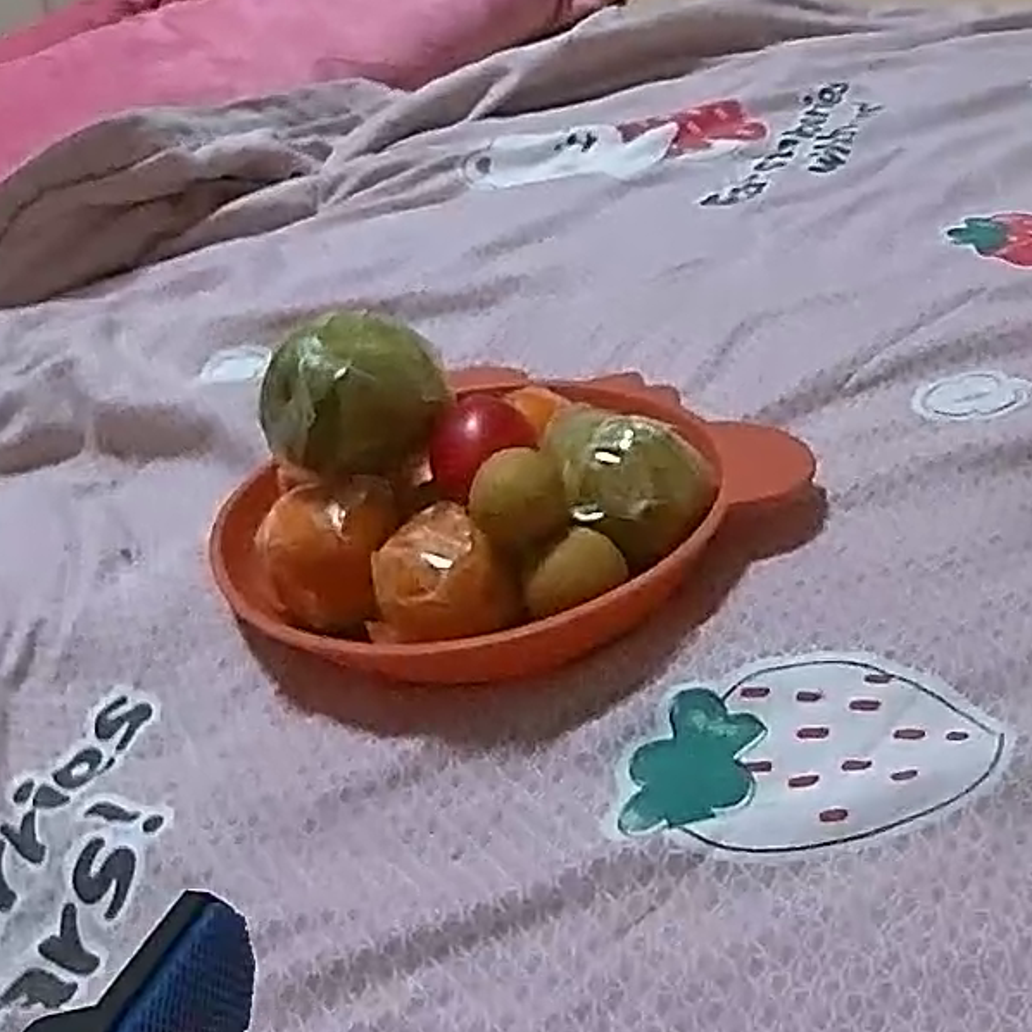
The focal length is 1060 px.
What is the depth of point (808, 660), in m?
0.23
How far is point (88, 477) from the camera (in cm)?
35.5
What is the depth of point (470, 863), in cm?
20.7
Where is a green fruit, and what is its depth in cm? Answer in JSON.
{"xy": [516, 497], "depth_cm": 23.8}
